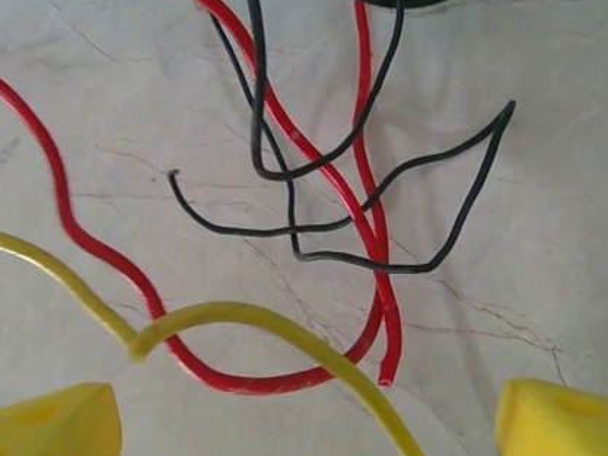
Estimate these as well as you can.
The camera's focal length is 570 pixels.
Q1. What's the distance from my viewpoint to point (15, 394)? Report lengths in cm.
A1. About 17.7 centimeters from the camera.

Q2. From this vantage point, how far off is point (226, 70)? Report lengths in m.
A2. Approximately 0.173 meters.

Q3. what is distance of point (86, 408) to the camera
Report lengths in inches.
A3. The depth is 3.3 inches.

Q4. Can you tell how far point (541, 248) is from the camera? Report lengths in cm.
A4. The camera is 12.5 centimeters from point (541, 248).

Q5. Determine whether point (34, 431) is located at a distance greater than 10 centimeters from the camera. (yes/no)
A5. No

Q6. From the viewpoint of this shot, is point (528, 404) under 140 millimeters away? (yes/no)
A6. Yes

